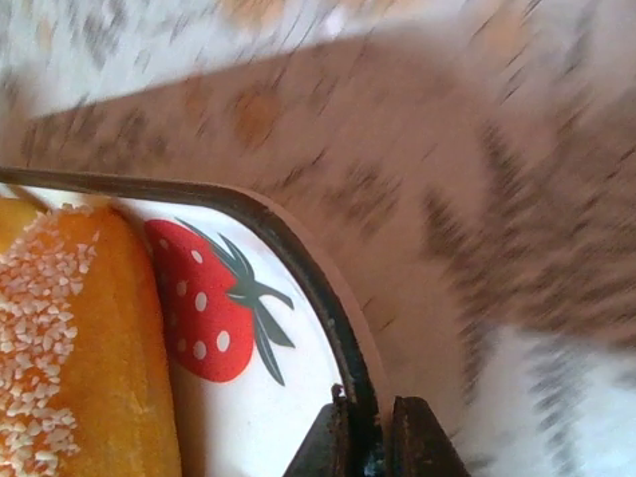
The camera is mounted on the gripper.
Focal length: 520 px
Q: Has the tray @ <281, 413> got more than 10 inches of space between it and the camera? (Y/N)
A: N
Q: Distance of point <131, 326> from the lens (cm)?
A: 12.5 centimeters, roughly.
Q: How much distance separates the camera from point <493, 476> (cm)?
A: I'd estimate 11.2 centimeters.
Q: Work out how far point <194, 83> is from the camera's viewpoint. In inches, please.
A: Its depth is about 6.5 inches.
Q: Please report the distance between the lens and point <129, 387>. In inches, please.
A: Roughly 4.8 inches from the viewpoint.
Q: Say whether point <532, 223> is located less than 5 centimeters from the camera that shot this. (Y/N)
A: N
